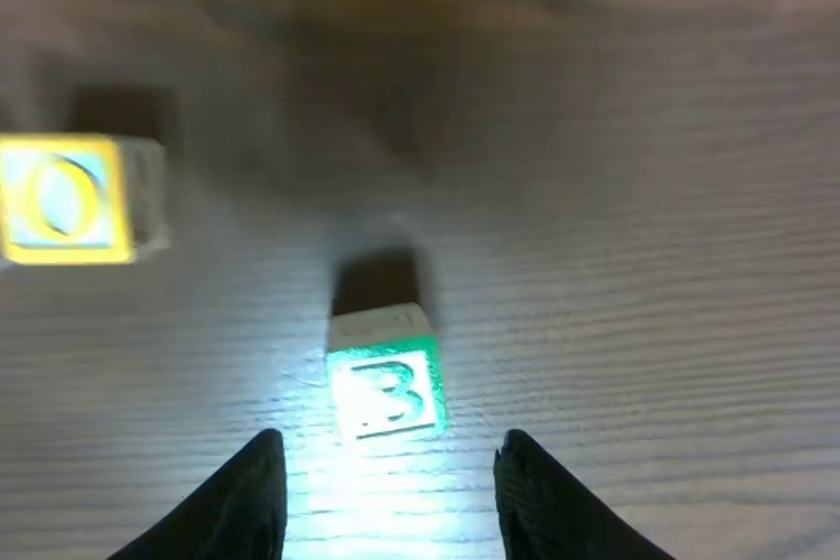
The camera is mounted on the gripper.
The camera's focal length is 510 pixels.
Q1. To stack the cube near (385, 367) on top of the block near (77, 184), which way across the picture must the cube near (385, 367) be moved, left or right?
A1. left

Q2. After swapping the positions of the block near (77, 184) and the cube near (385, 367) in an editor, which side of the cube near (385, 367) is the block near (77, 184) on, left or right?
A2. right

